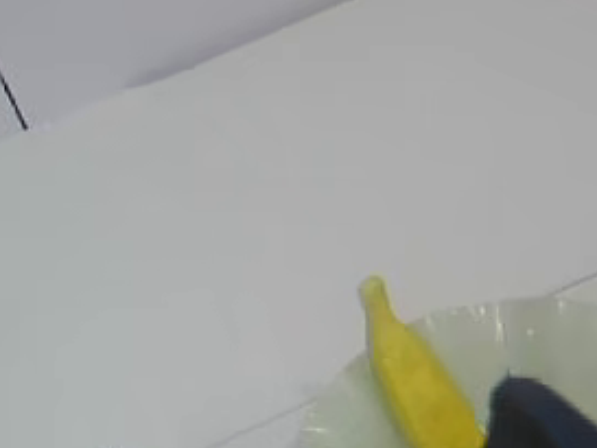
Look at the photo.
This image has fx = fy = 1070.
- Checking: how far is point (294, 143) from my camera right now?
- ~965 millimeters
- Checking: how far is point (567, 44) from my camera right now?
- ~971 millimeters
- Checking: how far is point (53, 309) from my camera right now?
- ~855 millimeters
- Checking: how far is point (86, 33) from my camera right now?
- ~1122 millimeters
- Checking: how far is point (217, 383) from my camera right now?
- ~729 millimeters
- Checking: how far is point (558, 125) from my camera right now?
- ~873 millimeters
